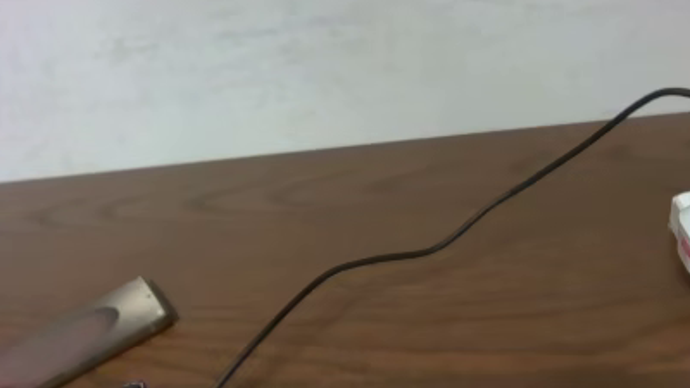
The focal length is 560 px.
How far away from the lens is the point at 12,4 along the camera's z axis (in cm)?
66.0

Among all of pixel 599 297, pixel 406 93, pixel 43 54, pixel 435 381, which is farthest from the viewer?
pixel 43 54

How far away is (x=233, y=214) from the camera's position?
0.561m

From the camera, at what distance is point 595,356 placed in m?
0.301

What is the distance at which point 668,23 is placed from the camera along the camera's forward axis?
51.1 cm

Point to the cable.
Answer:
(394, 256)

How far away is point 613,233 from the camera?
0.395 metres

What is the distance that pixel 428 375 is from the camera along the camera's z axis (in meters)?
0.321

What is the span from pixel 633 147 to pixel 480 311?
0.264m

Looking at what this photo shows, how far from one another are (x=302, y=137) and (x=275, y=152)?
0.136ft

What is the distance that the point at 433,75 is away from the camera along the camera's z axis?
1.929 ft

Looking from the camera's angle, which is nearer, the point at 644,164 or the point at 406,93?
the point at 644,164

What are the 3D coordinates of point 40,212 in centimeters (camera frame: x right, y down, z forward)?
(-33.5, 2.2, 67.1)

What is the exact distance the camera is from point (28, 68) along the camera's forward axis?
0.696 m

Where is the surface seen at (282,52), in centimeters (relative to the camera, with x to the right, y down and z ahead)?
(-6.4, -15.0, 61.4)

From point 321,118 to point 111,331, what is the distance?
31.5 centimetres

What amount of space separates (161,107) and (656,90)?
1.791ft

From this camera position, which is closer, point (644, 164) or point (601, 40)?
point (644, 164)
